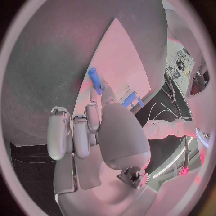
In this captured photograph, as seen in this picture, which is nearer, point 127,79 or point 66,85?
point 66,85

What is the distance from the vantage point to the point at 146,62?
139 mm

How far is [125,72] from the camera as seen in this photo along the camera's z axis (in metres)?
0.135

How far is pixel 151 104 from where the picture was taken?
0.638m

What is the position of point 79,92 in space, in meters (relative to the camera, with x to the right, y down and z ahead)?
(-0.059, -0.027, 0.124)

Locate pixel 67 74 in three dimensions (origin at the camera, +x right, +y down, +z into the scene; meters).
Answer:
(-0.064, -0.044, 0.084)

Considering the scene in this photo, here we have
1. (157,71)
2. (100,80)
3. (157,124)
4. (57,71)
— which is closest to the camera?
(57,71)

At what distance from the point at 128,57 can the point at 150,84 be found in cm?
24.2

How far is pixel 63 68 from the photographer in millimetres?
72

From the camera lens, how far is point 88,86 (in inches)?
4.70

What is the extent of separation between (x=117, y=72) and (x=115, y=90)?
47 millimetres

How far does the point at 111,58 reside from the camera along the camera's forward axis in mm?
95

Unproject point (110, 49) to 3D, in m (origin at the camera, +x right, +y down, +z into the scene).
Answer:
(0.007, -0.076, 0.081)

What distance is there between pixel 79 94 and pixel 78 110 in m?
0.049

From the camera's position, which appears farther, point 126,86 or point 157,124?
point 157,124

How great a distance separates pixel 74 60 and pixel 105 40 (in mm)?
51

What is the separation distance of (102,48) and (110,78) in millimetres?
59

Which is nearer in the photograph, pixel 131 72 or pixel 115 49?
pixel 115 49

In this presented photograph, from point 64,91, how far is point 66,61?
5.0cm

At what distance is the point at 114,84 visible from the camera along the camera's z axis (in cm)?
14.9

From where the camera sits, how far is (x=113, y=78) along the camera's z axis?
0.132 m

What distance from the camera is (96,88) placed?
4.75 inches

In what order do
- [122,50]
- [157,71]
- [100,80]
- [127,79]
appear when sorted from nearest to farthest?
[122,50], [100,80], [127,79], [157,71]
